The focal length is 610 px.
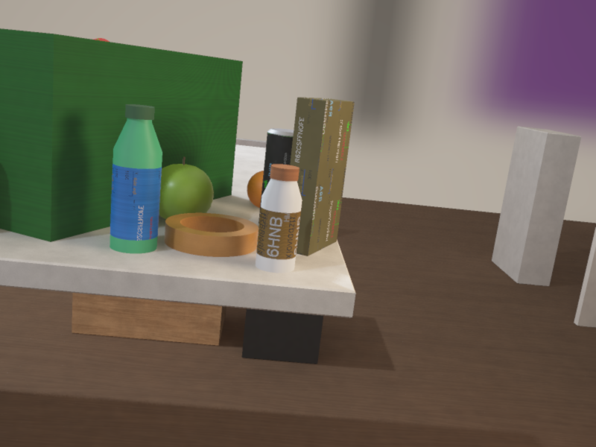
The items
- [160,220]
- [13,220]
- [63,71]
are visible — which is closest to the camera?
[63,71]

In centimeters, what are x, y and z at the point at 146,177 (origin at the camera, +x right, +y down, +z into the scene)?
(-16.0, -4.9, 64.4)

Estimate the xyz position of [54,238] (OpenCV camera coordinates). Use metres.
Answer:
(-0.269, 0.016, 0.672)

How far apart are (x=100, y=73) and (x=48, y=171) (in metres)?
0.128

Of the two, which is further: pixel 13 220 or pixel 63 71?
pixel 13 220

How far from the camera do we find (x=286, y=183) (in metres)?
0.634

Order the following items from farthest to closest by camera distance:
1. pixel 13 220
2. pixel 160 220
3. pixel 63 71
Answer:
pixel 160 220
pixel 13 220
pixel 63 71

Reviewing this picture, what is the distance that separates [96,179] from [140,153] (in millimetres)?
110

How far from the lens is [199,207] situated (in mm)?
784

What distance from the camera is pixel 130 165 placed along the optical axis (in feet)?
2.089

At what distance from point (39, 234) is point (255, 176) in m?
0.348

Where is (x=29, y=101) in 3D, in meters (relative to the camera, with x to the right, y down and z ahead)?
(-0.285, -0.129, 0.645)

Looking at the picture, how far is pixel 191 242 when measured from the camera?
67.7 centimetres

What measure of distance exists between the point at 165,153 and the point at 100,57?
7.07 inches

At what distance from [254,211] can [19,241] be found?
0.358m

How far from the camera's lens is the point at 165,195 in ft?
2.525

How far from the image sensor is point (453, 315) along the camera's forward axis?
2783mm

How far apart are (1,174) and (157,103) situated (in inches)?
8.38

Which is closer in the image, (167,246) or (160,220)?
(167,246)

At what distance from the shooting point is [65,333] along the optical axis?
7.142ft

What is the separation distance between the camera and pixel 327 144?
707 mm

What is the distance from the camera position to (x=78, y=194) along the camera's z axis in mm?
693
